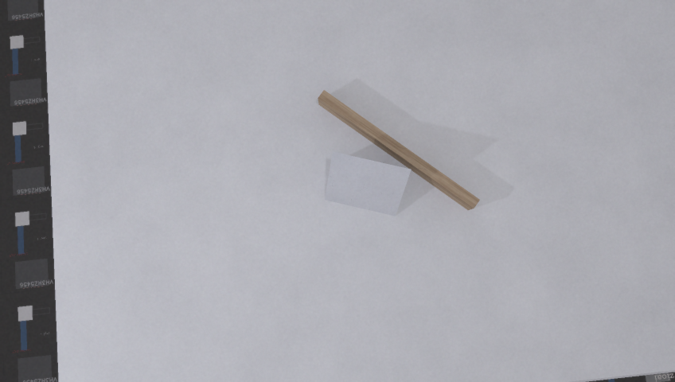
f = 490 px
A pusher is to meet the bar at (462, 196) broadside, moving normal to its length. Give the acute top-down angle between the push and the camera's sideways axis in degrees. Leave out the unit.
50
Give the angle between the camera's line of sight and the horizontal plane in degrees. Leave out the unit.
83
